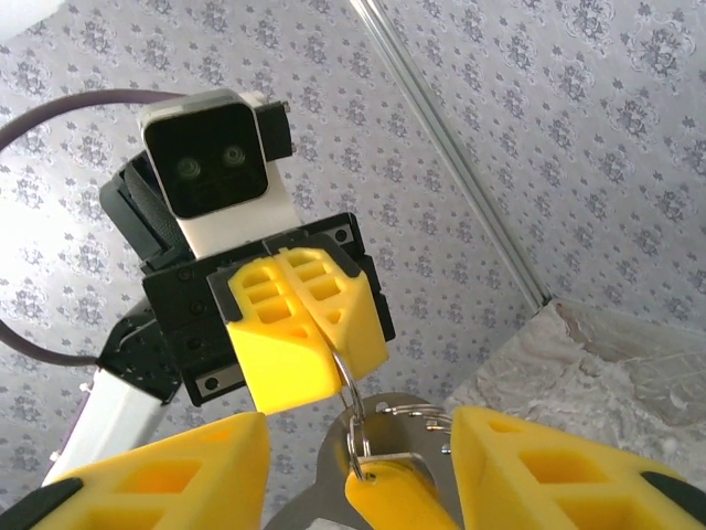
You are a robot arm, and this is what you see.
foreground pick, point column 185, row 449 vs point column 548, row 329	point column 185, row 449
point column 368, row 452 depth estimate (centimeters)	12.9
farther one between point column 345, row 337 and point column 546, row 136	point column 546, row 136
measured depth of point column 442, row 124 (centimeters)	83.4
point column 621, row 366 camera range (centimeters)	68.0
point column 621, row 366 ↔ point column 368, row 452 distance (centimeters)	70.2
